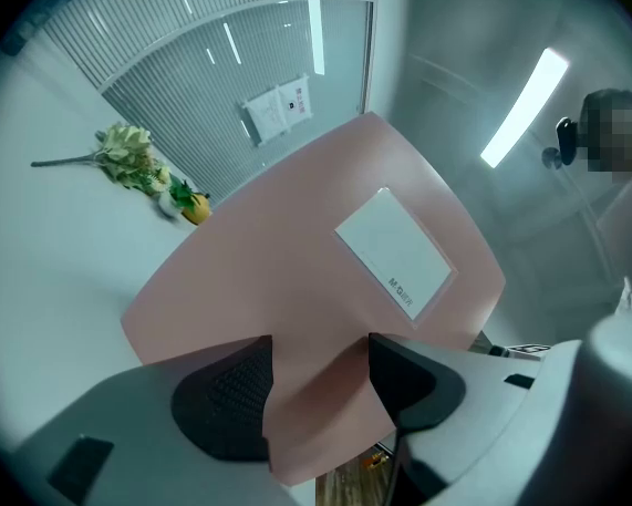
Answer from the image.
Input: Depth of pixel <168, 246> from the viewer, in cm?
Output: 26
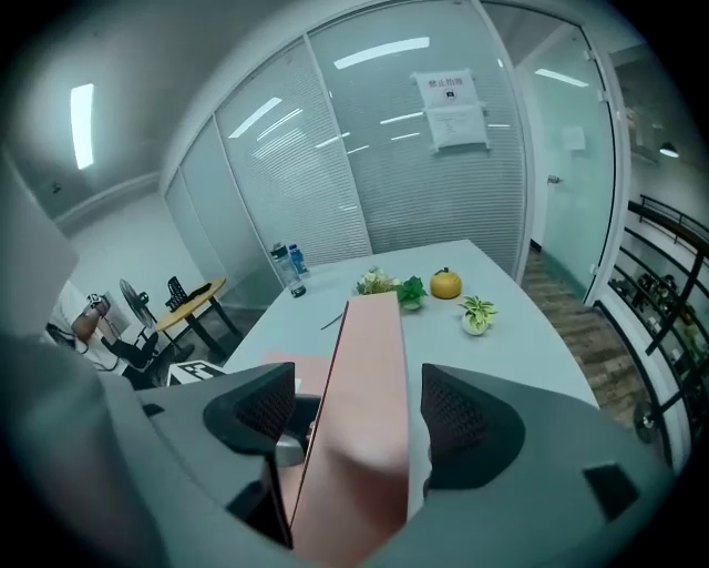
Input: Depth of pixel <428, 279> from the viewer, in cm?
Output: 60
